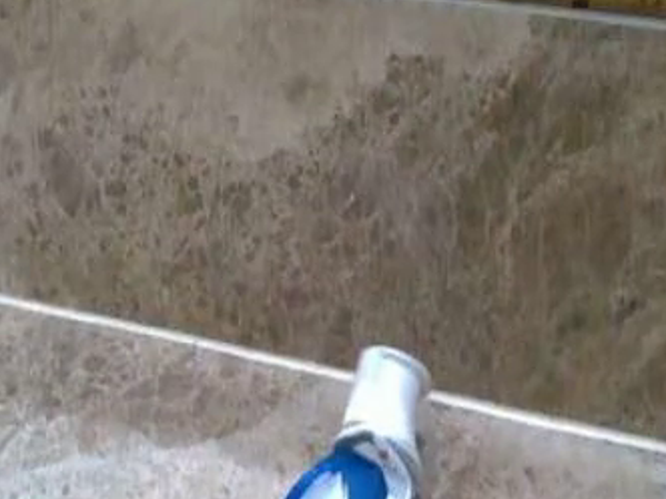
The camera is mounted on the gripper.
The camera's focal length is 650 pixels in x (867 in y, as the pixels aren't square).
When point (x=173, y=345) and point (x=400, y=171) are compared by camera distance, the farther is point (x=173, y=345).
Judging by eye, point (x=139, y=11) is 25 cm from the camera.
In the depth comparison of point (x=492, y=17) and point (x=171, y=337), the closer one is point (x=492, y=17).
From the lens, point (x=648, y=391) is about 23 cm away.
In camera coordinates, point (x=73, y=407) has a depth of 27 cm.
